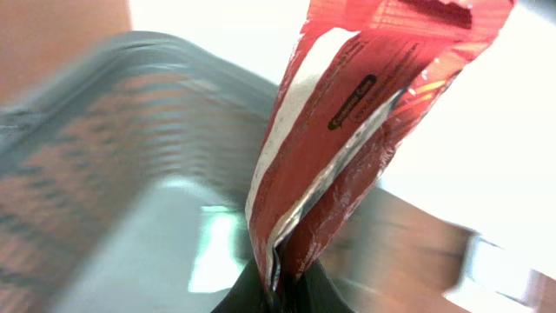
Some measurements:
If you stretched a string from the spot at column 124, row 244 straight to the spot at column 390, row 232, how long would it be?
In the real scene, the spot at column 124, row 244 and the spot at column 390, row 232 are separated by 46.0 centimetres, point to point.

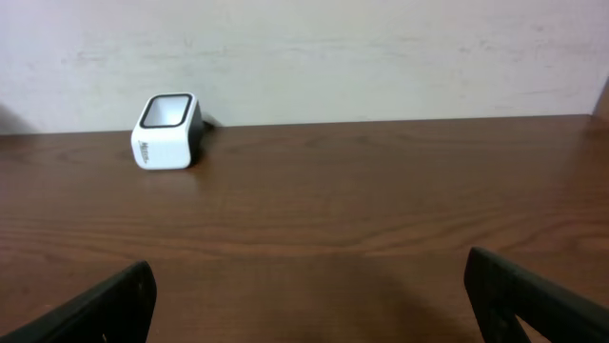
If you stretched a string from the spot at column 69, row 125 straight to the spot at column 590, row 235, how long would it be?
In the real scene, the spot at column 69, row 125 and the spot at column 590, row 235 are separated by 85.7 centimetres, point to point.

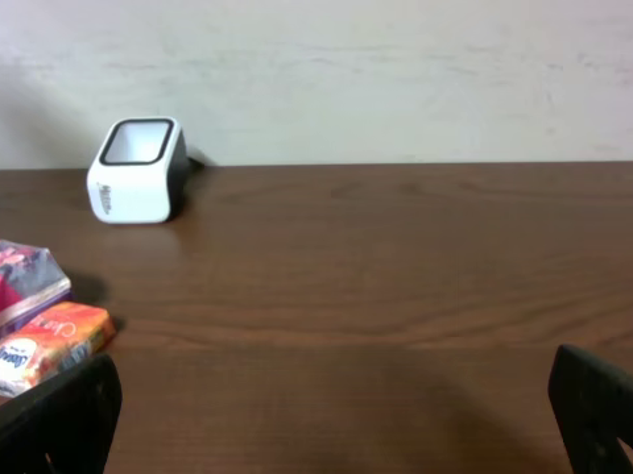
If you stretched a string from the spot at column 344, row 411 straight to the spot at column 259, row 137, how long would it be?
In the real scene, the spot at column 344, row 411 and the spot at column 259, row 137 are separated by 42.1 centimetres, point to point.

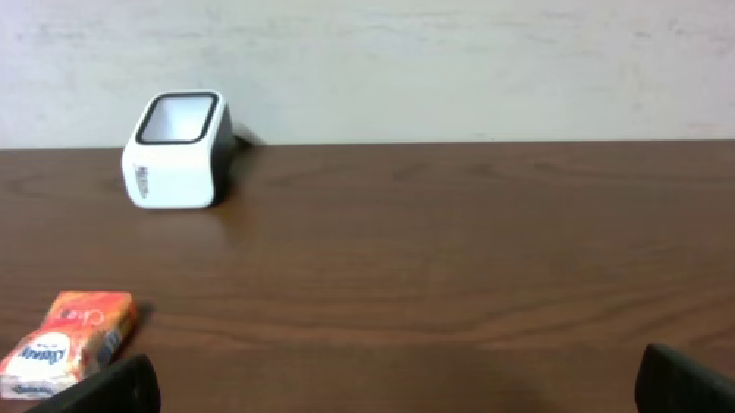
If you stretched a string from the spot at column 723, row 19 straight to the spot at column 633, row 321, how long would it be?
In the real scene, the spot at column 723, row 19 and the spot at column 633, row 321 are separated by 41.0 centimetres, point to point.

